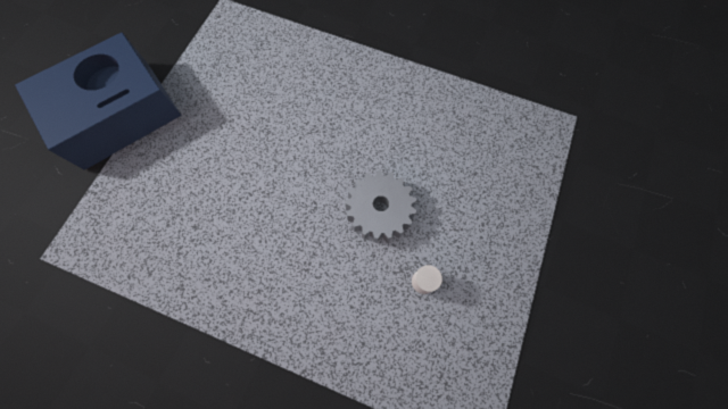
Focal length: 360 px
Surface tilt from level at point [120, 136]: 90 degrees
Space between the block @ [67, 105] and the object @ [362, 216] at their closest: 16.4 cm
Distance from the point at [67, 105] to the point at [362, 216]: 23.9 cm
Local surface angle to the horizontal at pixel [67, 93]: 0 degrees
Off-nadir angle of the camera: 18 degrees
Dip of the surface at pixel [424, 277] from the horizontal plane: 0 degrees
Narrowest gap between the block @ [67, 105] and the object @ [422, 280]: 23.9 cm
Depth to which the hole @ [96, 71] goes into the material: 1.5 cm
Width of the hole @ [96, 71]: 3.5 cm
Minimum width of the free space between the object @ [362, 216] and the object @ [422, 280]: 2.9 cm
